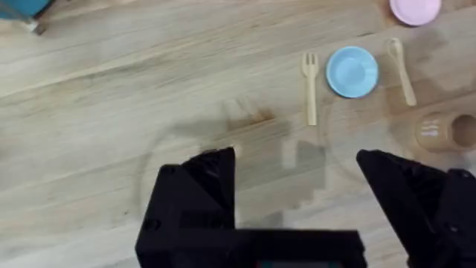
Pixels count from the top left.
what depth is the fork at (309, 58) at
The depth at the fork at (309, 58) is 41.8 centimetres.
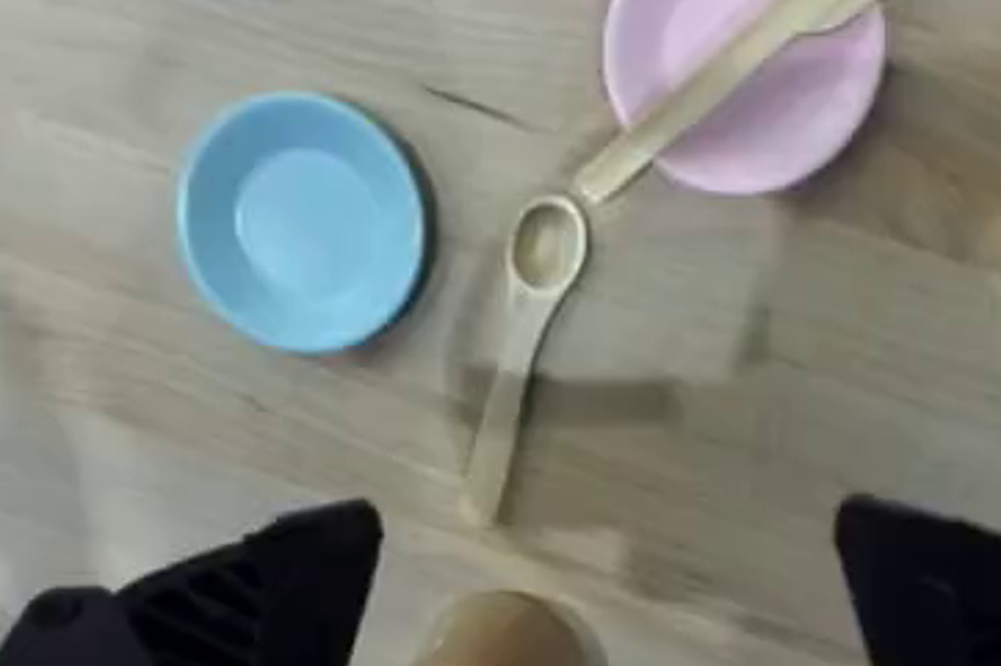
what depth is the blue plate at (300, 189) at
The depth at the blue plate at (300, 189) is 31.6 centimetres.
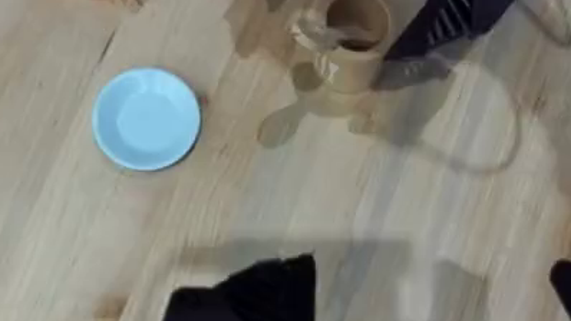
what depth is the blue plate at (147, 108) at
The depth at the blue plate at (147, 108) is 39.8 centimetres.
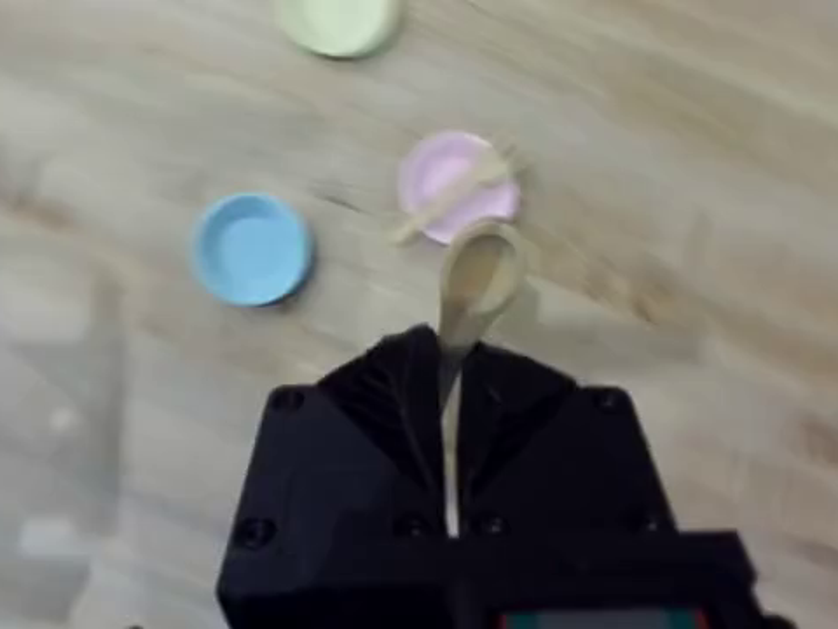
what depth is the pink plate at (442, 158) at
The depth at the pink plate at (442, 158) is 44.8 centimetres.
